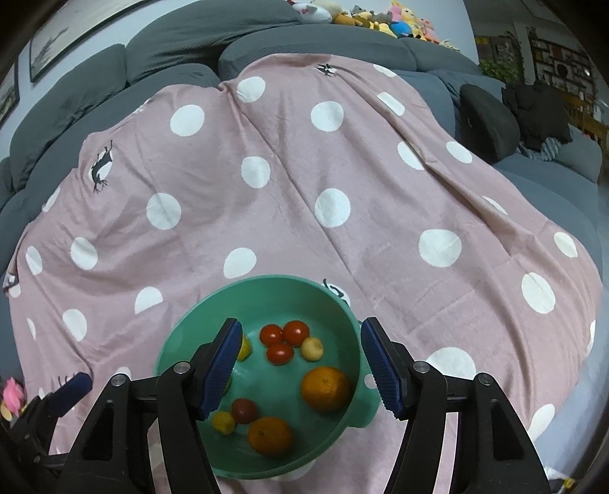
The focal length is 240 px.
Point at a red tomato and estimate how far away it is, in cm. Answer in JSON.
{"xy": [295, 331], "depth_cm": 25.4}
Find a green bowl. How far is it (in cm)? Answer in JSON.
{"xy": [278, 299], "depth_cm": 26.9}
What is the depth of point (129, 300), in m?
0.37
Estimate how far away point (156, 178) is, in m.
0.34
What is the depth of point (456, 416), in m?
0.16
